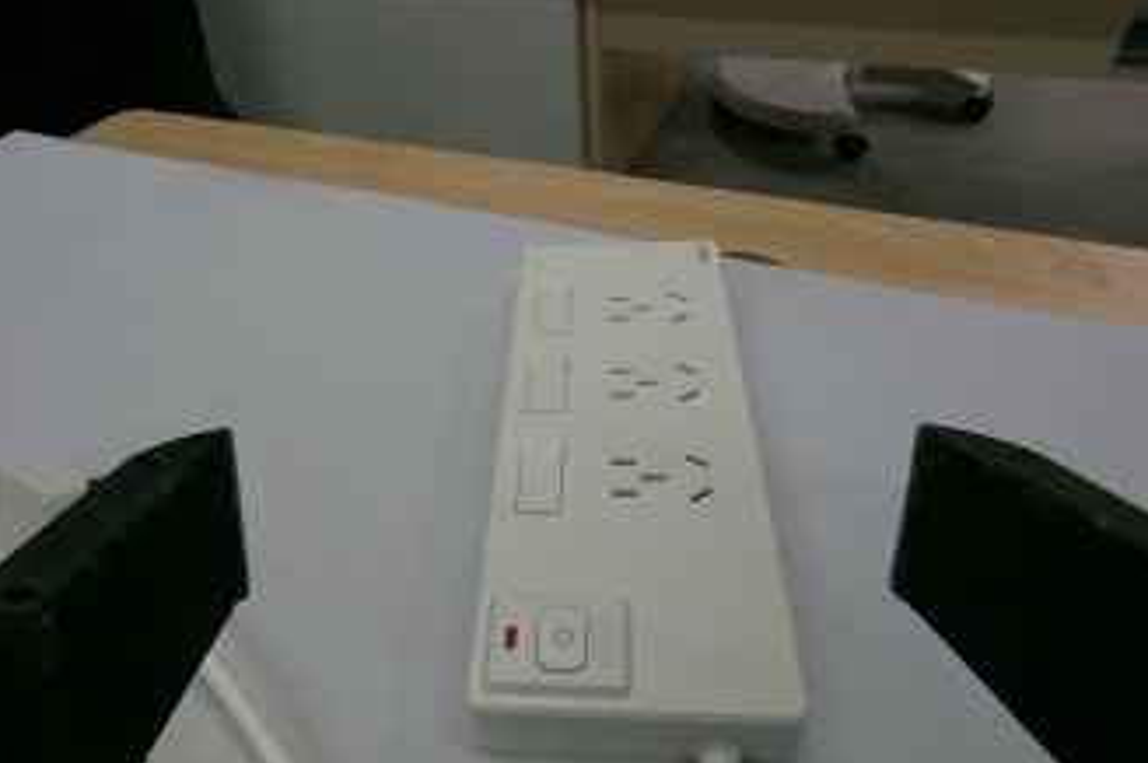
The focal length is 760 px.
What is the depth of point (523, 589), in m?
0.215
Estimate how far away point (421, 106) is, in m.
1.565
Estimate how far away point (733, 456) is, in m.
0.241
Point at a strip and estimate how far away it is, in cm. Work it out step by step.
Position in the image: (638, 498)
Edge pixels: (495, 493), (768, 503)
Size in pixels = sqrt((768 - 495)**2 + (503 - 493)**2) = 273 px
True size ~ 8.3 cm
Depth = focal length * true size / size in pixels = 760 * 8.3 / 273 = 23.1 cm
